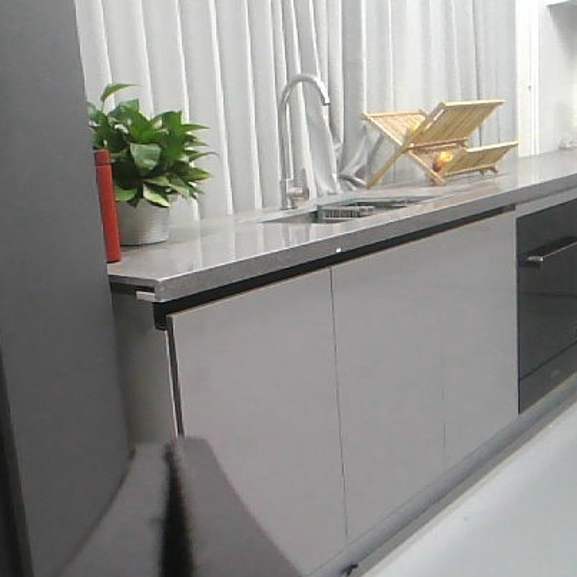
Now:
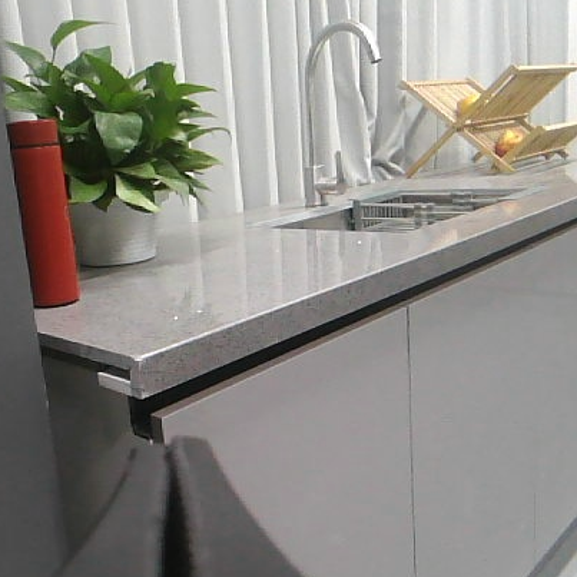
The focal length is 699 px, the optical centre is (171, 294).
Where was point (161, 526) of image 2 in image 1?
on the gripper
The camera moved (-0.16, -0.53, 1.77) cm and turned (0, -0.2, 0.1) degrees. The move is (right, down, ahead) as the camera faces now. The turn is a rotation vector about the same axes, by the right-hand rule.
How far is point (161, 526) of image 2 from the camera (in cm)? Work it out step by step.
Same point in image 1: it moves with the camera, so can't triangulate
Depth by eye ≈ 8.6 cm
